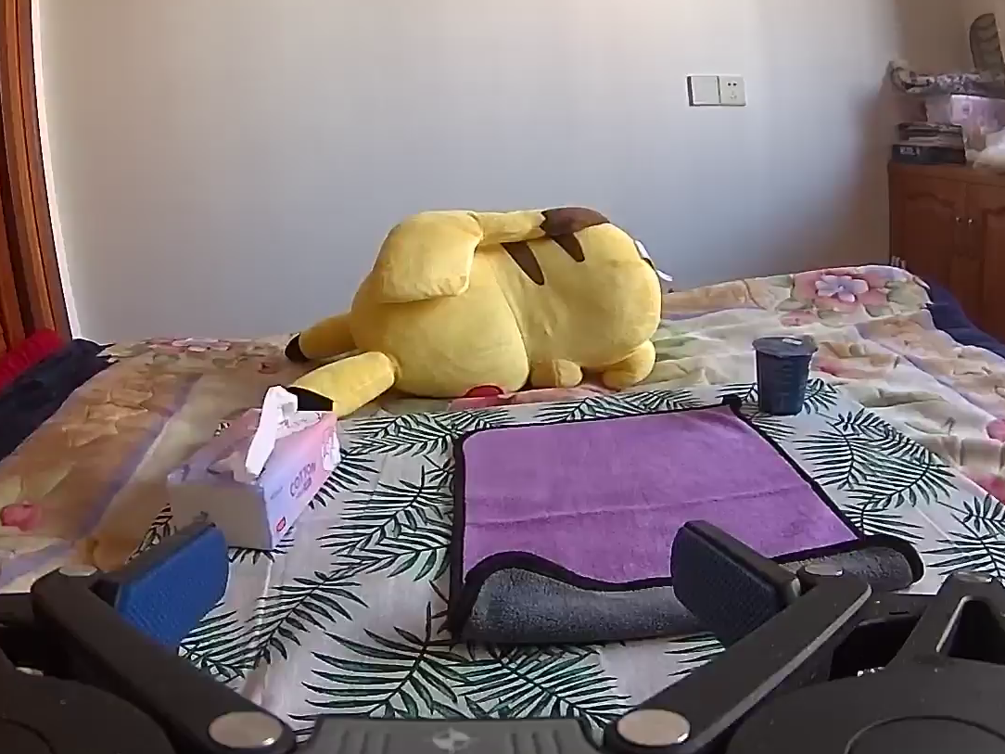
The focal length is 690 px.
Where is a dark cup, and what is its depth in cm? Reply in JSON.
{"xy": [782, 375], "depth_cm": 62.4}
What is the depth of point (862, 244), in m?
1.792
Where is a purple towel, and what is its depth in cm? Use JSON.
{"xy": [634, 486], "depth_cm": 52.5}
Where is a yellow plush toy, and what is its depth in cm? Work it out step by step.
Pixel: (504, 305)
Endpoints: (350, 306), (662, 298)
Size in the image = sqrt((662 - 350)^2 + (306 - 298)^2) = 312 px
Actual size: about 37.9 cm
Distance from the camera = focal length * actual size / size in the image = 690 * 37.9 / 312 = 83.8 cm
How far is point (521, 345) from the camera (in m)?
0.813
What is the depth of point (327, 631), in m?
0.373
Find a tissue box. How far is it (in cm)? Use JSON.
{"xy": [273, 473], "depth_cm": 48.3}
